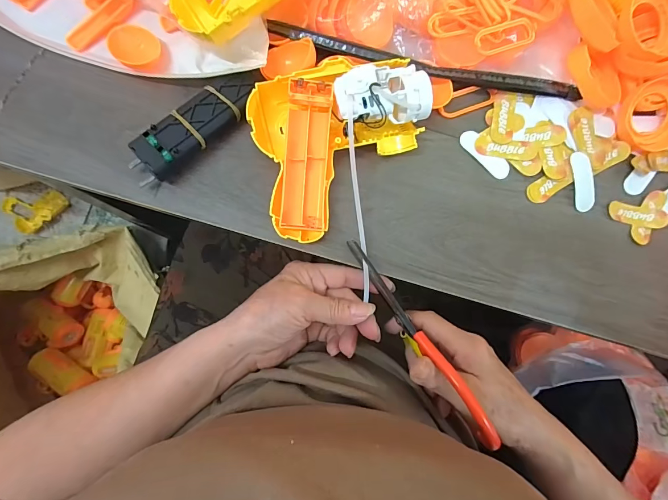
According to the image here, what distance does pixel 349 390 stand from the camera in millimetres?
259

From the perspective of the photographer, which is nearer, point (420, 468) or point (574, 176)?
point (420, 468)

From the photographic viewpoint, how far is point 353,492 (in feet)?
0.512

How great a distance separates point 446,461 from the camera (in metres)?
0.182

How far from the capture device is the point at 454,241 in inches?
11.74

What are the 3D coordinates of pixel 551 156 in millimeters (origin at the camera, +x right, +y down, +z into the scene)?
(187, -80, 307)

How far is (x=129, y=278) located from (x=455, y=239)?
19.53 inches

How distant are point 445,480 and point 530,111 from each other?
296 mm

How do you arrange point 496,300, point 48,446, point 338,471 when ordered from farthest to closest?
1. point 496,300
2. point 48,446
3. point 338,471

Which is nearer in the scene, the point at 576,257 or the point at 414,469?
the point at 414,469

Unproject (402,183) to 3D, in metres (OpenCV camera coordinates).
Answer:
(0.057, -0.056, 0.300)

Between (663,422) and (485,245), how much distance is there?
445 mm

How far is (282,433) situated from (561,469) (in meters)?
0.193

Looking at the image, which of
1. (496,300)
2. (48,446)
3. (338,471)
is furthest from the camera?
(496,300)

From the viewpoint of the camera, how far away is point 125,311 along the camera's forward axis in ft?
1.920

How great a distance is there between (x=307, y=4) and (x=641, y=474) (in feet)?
2.280

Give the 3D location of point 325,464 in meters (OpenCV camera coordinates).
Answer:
(-0.004, 0.100, 0.166)

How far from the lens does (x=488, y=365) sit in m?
0.253

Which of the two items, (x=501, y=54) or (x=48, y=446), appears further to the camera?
(x=501, y=54)

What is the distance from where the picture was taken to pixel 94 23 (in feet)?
0.950

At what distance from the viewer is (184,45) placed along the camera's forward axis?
292mm

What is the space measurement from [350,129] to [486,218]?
0.137 metres

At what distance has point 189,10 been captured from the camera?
0.276 m
